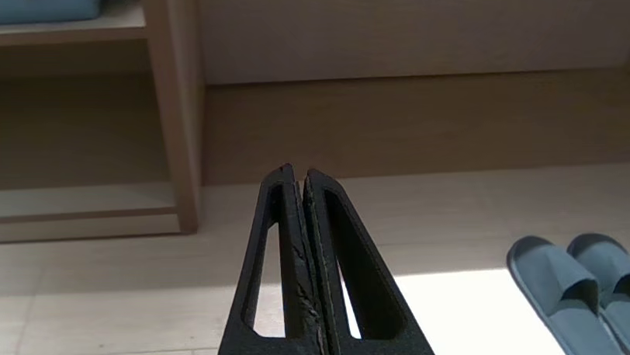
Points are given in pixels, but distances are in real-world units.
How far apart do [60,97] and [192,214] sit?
1.646 feet

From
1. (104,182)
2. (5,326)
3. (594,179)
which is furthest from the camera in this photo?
(594,179)

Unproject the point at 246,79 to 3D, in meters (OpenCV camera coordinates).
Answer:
(-0.184, -0.259, 1.331)

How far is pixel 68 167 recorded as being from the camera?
0.969 metres

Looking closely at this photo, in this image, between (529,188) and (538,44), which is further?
(538,44)

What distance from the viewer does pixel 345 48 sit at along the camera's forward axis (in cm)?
131.9

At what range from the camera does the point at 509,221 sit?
1035mm

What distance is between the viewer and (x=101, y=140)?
103.5cm

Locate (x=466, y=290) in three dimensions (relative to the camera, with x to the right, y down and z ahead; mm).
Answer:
(264, 199, 905)

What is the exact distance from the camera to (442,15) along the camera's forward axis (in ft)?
4.272

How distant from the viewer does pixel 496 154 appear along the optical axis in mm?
1183

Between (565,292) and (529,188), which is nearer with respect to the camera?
(565,292)

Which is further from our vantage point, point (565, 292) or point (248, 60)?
point (248, 60)

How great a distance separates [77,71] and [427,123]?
871 mm

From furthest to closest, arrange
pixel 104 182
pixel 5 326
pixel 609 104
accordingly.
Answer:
pixel 609 104
pixel 104 182
pixel 5 326

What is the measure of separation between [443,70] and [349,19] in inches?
12.04

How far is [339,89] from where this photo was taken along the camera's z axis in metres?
1.342

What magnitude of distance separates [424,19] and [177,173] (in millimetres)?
776

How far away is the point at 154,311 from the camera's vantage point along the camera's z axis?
829mm

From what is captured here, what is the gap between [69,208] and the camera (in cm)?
89.3

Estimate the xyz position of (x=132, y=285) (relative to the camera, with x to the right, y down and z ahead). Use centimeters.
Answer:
(-32.8, 19.3, 86.3)

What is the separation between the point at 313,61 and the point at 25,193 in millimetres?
763

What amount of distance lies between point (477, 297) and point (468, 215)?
198 mm
